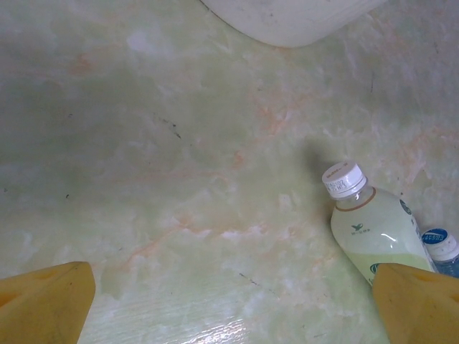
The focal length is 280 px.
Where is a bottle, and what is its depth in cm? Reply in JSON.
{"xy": [375, 229], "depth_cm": 21.1}
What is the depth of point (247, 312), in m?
0.21
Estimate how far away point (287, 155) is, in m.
0.24
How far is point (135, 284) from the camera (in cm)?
17.1
